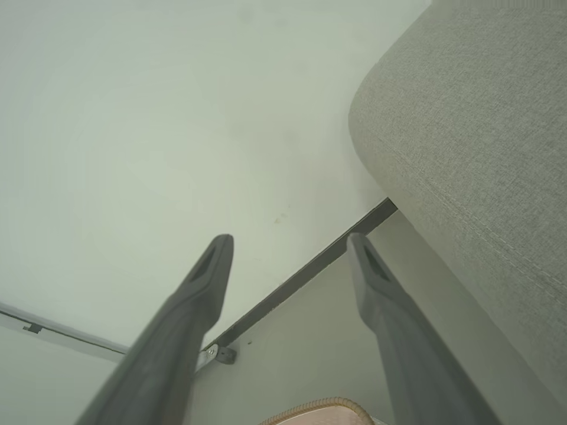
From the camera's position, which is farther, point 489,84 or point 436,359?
point 489,84

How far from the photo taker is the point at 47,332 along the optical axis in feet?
2.520

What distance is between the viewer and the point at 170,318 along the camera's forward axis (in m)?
0.075

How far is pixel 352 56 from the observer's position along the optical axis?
0.507 metres

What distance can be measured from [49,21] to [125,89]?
127 mm

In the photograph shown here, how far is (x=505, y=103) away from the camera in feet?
0.702

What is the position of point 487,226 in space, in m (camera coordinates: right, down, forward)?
(0.149, 0.010, 0.200)

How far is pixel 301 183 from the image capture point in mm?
635

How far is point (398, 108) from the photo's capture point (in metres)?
0.331

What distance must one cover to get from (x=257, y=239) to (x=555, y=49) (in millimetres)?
600

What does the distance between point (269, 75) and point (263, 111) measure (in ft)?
0.198

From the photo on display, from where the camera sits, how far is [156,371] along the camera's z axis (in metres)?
0.062

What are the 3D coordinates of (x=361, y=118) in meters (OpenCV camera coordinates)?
(0.111, -0.134, 0.418)

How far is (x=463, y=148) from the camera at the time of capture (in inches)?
9.19

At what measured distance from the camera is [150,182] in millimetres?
600

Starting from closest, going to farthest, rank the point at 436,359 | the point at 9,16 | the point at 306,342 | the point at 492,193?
the point at 436,359 < the point at 492,193 < the point at 9,16 < the point at 306,342

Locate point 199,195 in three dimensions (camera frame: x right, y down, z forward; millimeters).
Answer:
(-177, -36, 625)

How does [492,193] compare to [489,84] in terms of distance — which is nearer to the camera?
[492,193]

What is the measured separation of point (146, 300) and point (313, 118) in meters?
0.635

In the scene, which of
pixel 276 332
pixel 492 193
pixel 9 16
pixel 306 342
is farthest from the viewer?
pixel 276 332

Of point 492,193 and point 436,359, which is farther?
point 492,193

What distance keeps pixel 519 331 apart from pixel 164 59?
572mm

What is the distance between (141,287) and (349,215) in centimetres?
56.2
